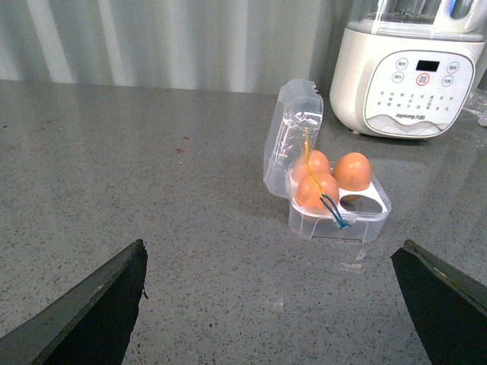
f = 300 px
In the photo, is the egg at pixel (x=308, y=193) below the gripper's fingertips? no
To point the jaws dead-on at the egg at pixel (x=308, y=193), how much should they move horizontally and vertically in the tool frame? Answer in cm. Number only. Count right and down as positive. 5.5, 8.3
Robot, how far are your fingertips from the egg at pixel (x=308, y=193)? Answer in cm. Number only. 20.0
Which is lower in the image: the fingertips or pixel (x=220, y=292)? pixel (x=220, y=292)
